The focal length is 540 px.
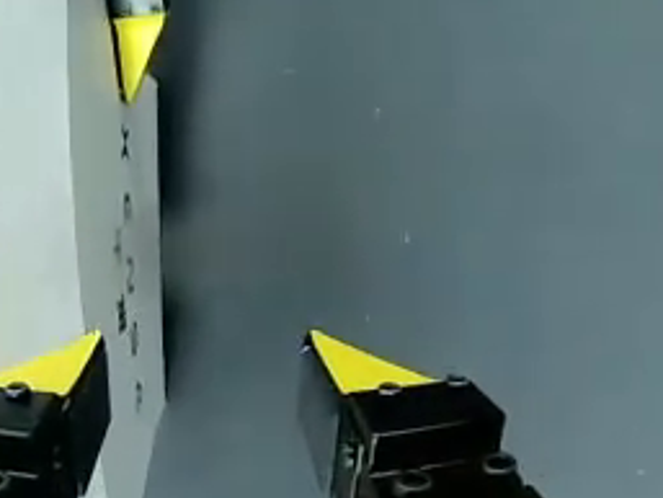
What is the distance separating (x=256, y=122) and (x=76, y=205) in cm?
16.6

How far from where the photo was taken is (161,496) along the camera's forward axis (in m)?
0.323

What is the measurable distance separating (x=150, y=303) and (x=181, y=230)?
0.054m

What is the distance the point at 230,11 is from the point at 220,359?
0.208 metres

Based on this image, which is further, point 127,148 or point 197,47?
point 197,47

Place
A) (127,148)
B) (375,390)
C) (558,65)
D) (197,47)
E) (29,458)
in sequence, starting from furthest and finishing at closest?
(558,65)
(197,47)
(127,148)
(375,390)
(29,458)

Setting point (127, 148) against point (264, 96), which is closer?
point (127, 148)

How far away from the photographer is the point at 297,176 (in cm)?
31.2

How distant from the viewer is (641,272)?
354 mm

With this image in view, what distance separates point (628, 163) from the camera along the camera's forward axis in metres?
0.344

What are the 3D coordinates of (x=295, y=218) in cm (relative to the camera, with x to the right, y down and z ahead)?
(-2.1, -1.8, 31.4)

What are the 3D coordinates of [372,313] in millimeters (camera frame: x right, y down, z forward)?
(25, 39, 327)

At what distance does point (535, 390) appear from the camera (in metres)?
0.350

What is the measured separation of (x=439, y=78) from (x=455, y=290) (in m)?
0.129

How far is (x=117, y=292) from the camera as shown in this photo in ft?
0.665

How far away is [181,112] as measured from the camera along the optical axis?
29.7cm

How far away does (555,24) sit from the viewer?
326 millimetres

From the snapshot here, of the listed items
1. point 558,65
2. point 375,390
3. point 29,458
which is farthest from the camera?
point 558,65

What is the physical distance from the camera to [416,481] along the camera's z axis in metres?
0.079

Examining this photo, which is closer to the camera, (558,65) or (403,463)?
(403,463)

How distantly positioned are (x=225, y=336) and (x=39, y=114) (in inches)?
7.86

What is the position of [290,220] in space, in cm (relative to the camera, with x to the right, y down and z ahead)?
(-2.4, -1.6, 31.4)

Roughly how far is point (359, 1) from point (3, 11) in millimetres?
227
